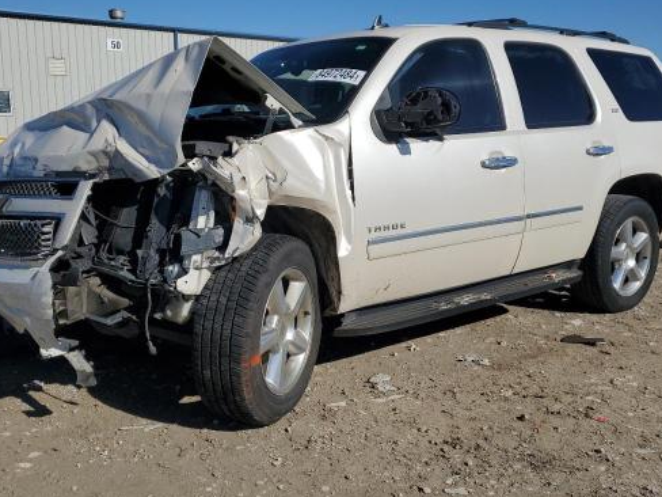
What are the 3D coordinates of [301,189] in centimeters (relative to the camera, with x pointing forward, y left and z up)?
(359, 14, 28)

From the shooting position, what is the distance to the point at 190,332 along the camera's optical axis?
3477 mm

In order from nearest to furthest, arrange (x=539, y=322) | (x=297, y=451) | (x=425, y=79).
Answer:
(x=297, y=451)
(x=425, y=79)
(x=539, y=322)

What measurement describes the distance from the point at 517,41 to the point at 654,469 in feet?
9.46

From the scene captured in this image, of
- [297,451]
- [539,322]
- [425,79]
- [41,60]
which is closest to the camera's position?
[297,451]

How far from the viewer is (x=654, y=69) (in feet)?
19.9

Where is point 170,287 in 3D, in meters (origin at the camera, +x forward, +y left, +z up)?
(3.26, 0.69, -0.17)

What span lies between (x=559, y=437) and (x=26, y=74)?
24.8 meters

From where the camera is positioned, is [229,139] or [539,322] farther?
[539,322]

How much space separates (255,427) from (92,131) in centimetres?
157

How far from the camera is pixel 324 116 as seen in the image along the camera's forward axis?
3.99m

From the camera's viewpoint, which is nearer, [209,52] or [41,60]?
[209,52]

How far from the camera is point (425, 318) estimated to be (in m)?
4.27

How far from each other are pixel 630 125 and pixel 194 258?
3676 mm

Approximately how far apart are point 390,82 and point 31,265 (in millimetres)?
2073

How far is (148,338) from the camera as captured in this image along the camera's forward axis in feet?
11.2

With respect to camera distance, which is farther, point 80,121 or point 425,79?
point 425,79

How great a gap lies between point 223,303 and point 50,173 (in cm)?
102

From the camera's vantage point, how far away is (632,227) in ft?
18.7

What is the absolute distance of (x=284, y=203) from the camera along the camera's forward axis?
11.8 feet

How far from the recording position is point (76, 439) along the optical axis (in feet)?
11.7

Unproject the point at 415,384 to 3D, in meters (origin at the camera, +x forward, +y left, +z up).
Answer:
(4.27, -0.48, -0.76)

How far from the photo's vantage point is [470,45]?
185 inches
